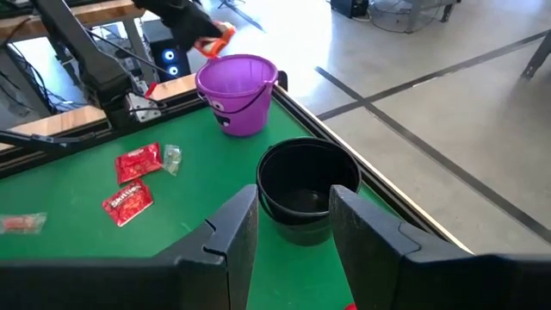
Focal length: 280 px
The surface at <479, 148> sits 1743 mm from the camera.
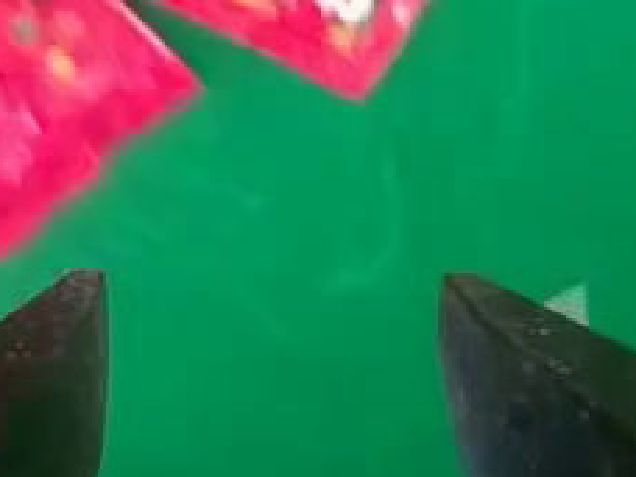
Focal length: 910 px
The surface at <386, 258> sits 278 mm from the camera.
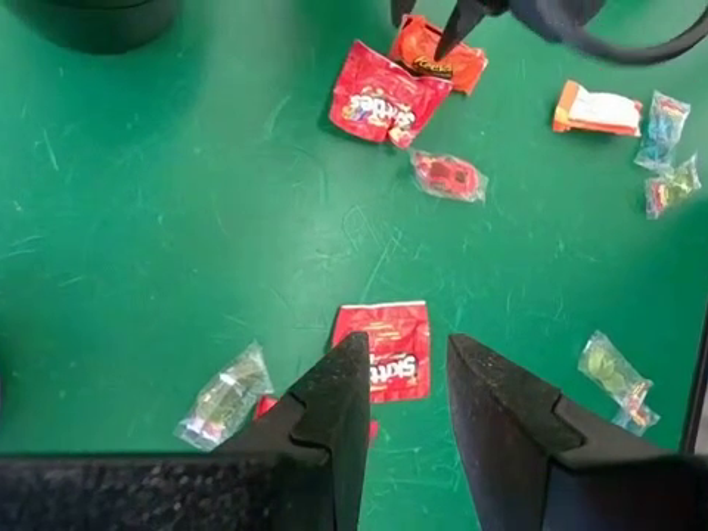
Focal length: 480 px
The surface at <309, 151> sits 344 mm from the camera.
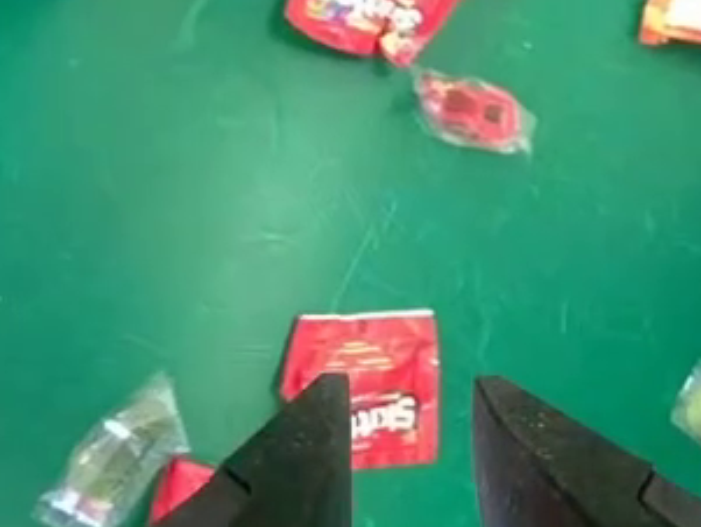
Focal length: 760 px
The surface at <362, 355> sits 349 mm from the camera.
